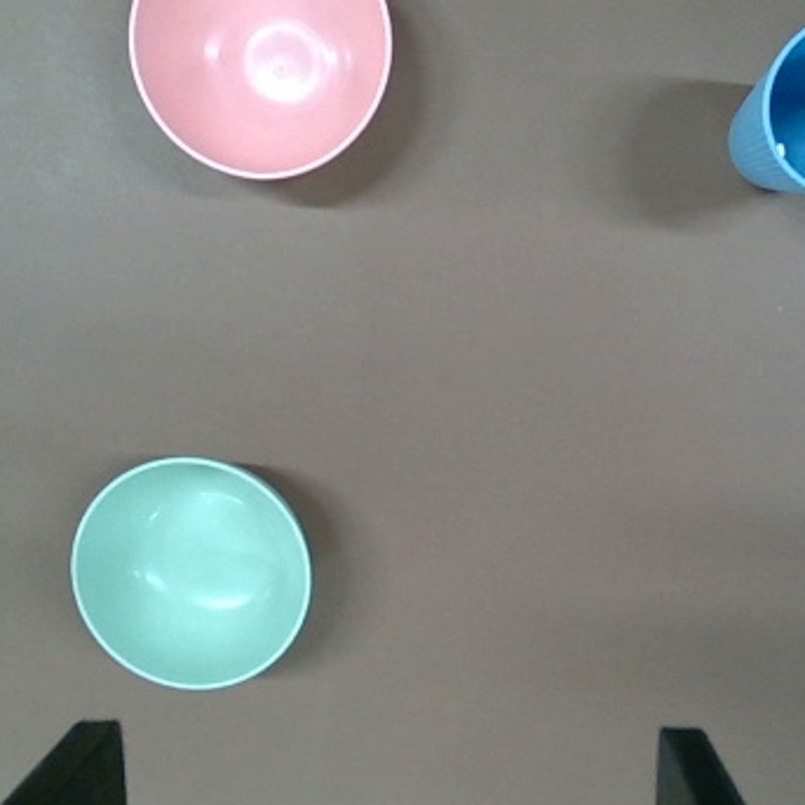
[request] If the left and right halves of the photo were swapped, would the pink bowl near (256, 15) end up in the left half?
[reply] no
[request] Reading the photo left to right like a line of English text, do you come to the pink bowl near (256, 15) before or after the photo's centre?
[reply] before
